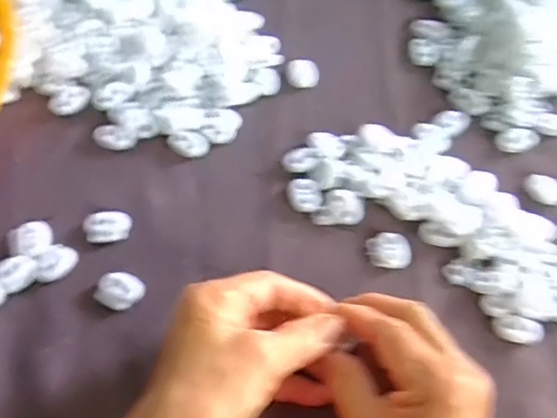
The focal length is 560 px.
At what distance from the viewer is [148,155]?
372 mm

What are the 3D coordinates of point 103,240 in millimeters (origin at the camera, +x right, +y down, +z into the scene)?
(-106, 19, 342)

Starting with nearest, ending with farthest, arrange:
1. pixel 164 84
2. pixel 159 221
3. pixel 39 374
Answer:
pixel 39 374, pixel 159 221, pixel 164 84

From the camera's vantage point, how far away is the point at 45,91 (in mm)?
390

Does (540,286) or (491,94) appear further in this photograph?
(491,94)

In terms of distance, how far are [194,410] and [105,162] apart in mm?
195

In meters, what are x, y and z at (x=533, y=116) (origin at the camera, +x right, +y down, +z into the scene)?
(0.177, -0.064, 0.391)

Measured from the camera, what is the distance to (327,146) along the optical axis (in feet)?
1.218

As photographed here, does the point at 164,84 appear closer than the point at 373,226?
No

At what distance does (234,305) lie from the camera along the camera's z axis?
271mm

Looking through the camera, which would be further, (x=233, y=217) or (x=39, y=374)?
(x=233, y=217)

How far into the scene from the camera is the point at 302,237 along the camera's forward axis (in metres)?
0.351

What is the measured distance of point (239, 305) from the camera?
0.897 ft

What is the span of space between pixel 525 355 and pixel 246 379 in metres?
0.171

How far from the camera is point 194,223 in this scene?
35.1 cm

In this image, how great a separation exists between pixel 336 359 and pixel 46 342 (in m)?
0.162

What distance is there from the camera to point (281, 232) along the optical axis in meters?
0.352

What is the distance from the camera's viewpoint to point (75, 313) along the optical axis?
323 millimetres

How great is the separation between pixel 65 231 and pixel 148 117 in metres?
0.092

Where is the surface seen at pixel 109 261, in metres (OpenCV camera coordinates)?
(-0.101, 0.032, 0.339)

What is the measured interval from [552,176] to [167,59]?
0.270 m

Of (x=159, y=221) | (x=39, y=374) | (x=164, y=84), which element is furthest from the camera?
(x=164, y=84)

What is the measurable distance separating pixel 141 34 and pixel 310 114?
0.133m
